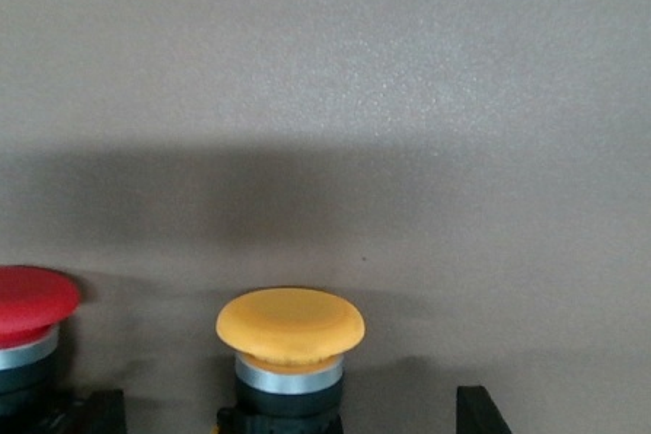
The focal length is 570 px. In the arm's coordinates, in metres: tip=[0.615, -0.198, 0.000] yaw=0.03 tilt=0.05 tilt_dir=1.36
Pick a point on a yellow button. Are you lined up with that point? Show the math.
Yellow button: pixel (293, 328)
Going straight down, the gripper lands at: (291, 398)
Gap right in the image ≈ 0.002 m
Gap up in the image ≈ 0.025 m
Image right, in the arm's axes = (cos(yaw), sin(yaw)) = (cos(0.03), sin(0.03)) = (1.000, 0.030)
Image up, in the arm's axes = (-sin(yaw), cos(yaw)) = (-0.030, 1.000)
Move = gap right * image right + gap up * image up = 0.002 * (1.000, 0.030) + 0.025 * (-0.030, 1.000) = (0.001, 0.025) m
New position = tip + move = (0.615, -0.198) + (0.001, 0.025) = (0.616, -0.173) m
Distance to move = sqrt(0.001^2 + 0.025^2) = 0.025 m
Lined up (within 0.02 m)? 0.025 >= 0.02, so no
